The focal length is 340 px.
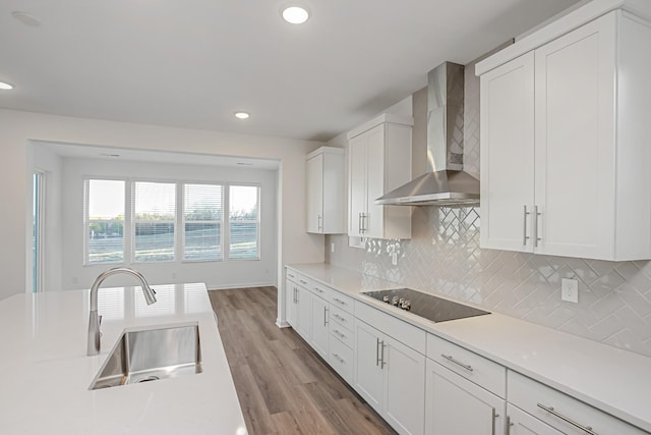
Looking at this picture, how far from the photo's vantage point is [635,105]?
4.64 feet

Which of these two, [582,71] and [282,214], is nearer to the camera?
[582,71]

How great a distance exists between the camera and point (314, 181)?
4.50 m

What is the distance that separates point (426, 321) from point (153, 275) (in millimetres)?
6243

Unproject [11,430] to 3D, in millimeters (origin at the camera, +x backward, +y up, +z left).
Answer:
(-937, -590, 871)

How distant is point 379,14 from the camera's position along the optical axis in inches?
74.7

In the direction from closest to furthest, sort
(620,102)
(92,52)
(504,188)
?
(620,102) < (504,188) < (92,52)

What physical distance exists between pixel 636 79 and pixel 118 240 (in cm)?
747

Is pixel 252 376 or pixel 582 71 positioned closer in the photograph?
pixel 582 71

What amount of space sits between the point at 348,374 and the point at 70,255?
592 cm

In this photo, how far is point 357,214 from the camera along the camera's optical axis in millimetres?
3459

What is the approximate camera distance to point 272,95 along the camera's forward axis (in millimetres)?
3135

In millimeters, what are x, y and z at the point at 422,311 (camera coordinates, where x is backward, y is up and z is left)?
(-2293, -636, -660)

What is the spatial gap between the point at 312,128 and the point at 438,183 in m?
2.32

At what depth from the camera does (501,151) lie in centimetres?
187

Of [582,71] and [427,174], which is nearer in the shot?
[582,71]

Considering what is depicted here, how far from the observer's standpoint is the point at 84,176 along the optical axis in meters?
6.23

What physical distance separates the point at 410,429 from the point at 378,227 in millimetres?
1584

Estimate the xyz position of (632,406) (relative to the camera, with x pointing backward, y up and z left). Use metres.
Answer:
(-1.11, -0.62, -1.01)

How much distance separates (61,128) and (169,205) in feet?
10.8

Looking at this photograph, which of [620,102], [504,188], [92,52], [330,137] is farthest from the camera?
[330,137]

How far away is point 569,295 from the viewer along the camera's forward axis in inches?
71.0

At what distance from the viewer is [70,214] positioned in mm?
6164
